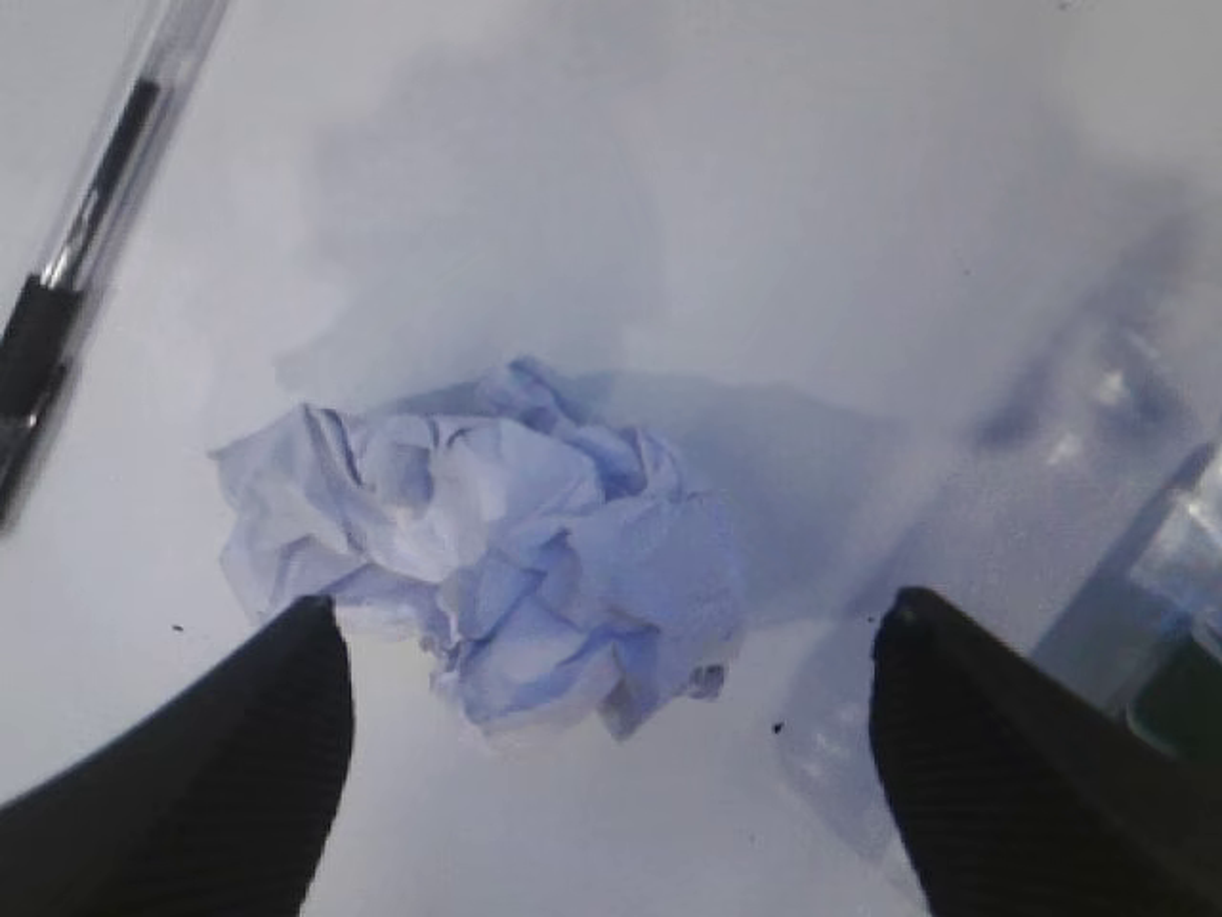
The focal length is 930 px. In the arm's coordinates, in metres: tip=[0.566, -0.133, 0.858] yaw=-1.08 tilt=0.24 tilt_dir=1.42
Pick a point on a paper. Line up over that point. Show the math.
Paper: at (487, 554)
Spot straight below the gripper: (613, 597)
Error right in the image ~ -0.019 m
Error up in the image ~ 0.002 m
Image right, in the arm's axes = (cos(yaw), sin(yaw)) = (cos(-1.08), sin(-1.08)) = (0.471, -0.882)
Image up, in the arm's axes = (-sin(yaw), cos(yaw)) = (0.882, 0.471)
Move = error right * image right + error up * image up = -0.019 * (0.471, -0.882) + 0.002 * (0.882, 0.471) = (-0.007, 0.018) m
Target = tip + move = (0.566, -0.133) + (-0.007, 0.018) = (0.559, -0.115) m
Distance to move = sqrt((-0.007)**2 + 0.018**2) = 0.019 m
Lined up already (within 0.02 m)? 0.019 < 0.02, so yes
